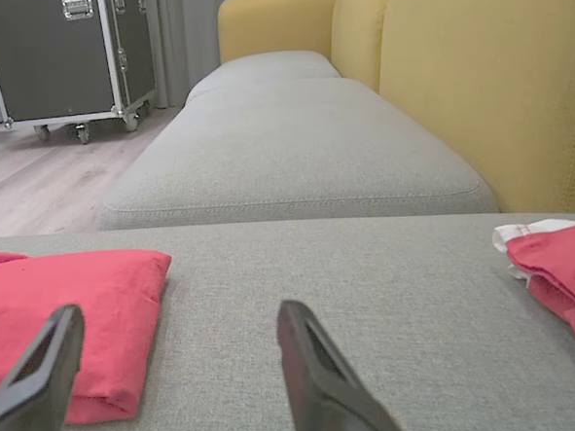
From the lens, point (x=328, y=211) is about 65.1 centimetres away.
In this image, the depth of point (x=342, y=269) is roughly 36.5 centimetres.
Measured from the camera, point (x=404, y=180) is 67.7 centimetres away.
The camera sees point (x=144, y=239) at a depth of 43.4 centimetres.
